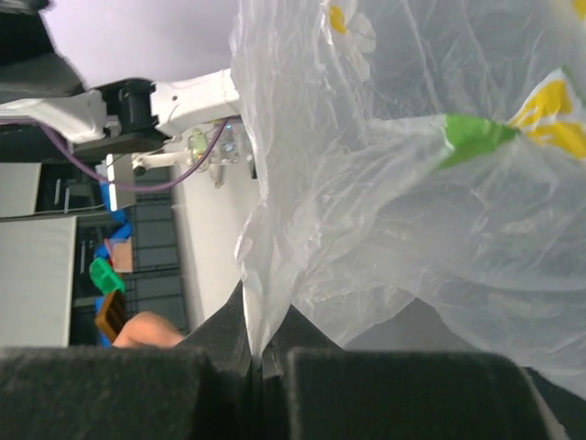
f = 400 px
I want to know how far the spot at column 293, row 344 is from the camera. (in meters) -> About 0.080 m
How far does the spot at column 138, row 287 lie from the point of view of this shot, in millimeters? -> About 2420 mm
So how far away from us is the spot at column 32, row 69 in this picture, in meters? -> About 0.251 m
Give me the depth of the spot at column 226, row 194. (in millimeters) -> About 2830 mm
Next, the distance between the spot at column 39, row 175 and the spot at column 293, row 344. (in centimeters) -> About 383.6 cm
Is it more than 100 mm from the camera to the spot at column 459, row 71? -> Yes
